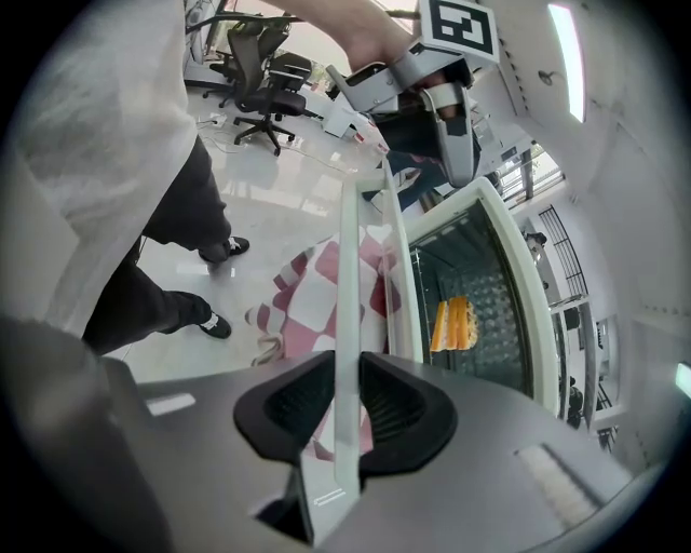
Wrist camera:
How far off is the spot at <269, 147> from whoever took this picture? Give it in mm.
1222mm
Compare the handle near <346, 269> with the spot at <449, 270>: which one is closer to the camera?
the handle near <346, 269>
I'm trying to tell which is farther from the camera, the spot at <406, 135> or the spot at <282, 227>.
the spot at <282, 227>
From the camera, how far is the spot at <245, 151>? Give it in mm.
1073mm
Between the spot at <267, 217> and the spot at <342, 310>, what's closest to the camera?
the spot at <342, 310>
